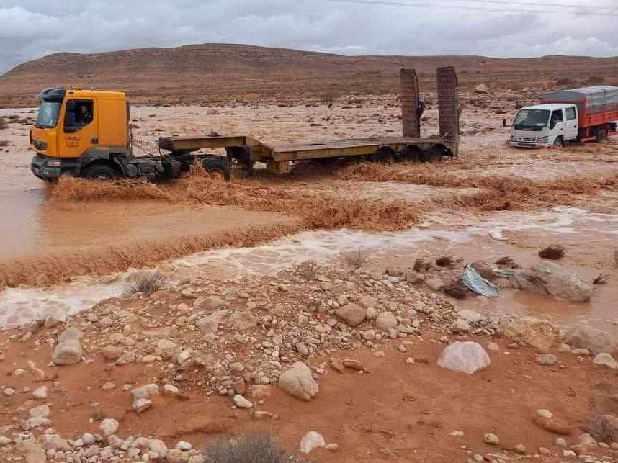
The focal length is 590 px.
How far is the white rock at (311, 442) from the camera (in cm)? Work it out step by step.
Opposite edges: (299, 443), (326, 443)
Real size ~ 21.3 cm
Size in the image = 326 - 299 = 27 px
Depth = focal length * real size / size in the image = 590 * 21.3 / 27 = 465.4 cm
